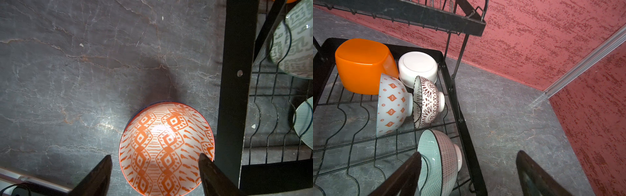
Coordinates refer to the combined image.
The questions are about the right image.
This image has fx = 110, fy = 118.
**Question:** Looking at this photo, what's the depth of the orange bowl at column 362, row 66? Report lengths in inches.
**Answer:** Roughly 8.8 inches.

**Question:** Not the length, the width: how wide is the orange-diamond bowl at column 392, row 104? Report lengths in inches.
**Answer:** Approximately 2.5 inches.

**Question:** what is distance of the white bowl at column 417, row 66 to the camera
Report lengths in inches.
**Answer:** The camera is 11.9 inches from the white bowl at column 417, row 66.

